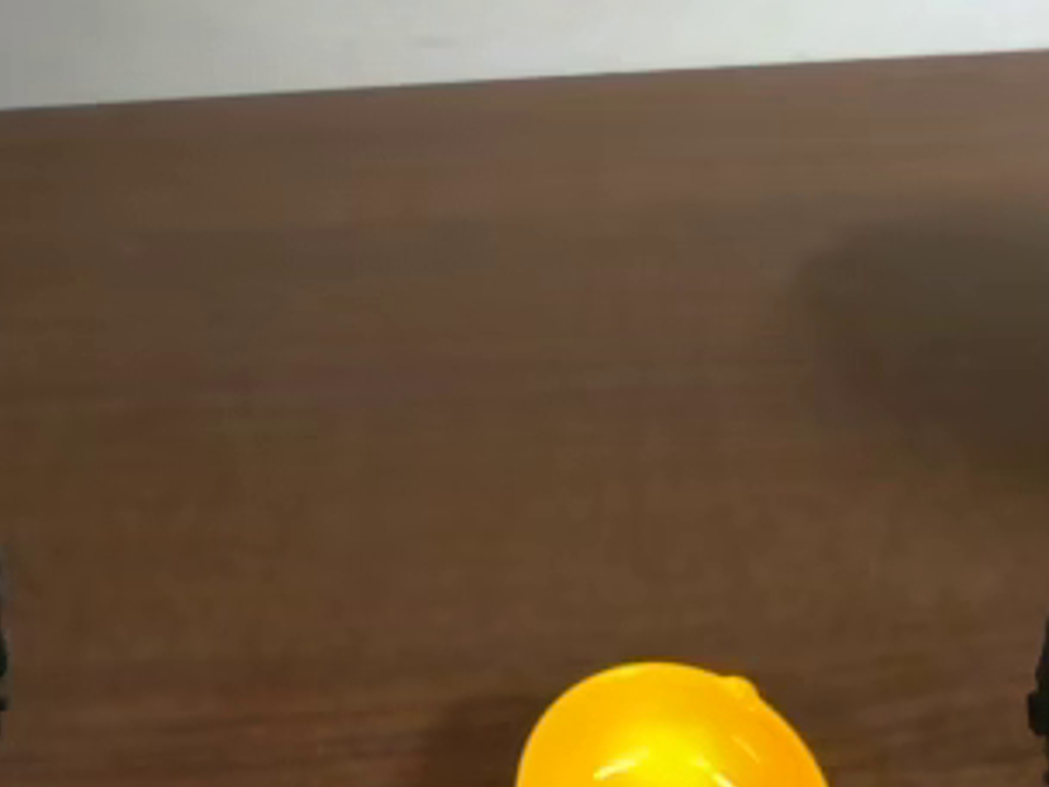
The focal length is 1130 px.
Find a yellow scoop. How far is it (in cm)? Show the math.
Location: (664, 761)
Opposite edges: (522, 755), (809, 755)
Size in pixels = 809 - 522 = 287 px
Actual size ~ 6.0 cm
Distance = focal length * actual size / size in pixels = 1130 * 6.0 / 287 = 23.6 cm
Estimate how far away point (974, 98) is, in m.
0.57
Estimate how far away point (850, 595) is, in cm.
30.7
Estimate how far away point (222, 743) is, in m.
0.28
